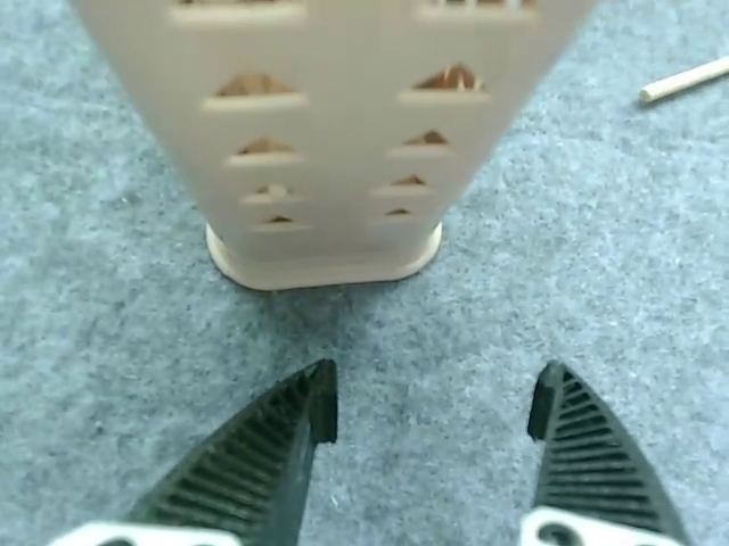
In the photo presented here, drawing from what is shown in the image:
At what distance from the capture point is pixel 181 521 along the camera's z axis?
0.078m

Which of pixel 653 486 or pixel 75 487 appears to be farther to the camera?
pixel 75 487

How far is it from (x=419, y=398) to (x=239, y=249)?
68 mm

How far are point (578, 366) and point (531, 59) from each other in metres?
0.113

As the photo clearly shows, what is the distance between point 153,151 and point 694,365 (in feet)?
0.611

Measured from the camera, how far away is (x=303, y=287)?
158mm

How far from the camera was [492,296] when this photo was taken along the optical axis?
16.4cm

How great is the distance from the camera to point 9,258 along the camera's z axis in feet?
0.491

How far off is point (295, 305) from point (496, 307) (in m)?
0.063

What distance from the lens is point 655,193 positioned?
0.182m

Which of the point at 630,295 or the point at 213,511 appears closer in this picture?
the point at 213,511

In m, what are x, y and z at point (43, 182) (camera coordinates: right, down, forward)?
(-0.101, -0.028, 0.156)

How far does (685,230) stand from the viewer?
17.9 centimetres

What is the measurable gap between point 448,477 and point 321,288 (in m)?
0.067

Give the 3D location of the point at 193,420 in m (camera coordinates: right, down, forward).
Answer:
(-0.051, 0.041, 0.145)

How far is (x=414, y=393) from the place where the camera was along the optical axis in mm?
154

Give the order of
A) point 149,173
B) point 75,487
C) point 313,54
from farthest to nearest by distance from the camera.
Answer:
point 149,173 → point 75,487 → point 313,54

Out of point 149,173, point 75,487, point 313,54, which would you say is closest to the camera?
point 313,54

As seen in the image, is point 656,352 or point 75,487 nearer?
point 75,487

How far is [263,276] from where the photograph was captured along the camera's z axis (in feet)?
0.495

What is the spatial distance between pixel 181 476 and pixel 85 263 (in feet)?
0.302

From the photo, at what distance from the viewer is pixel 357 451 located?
0.148m

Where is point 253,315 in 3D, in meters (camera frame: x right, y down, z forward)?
(-0.037, 0.013, 0.154)
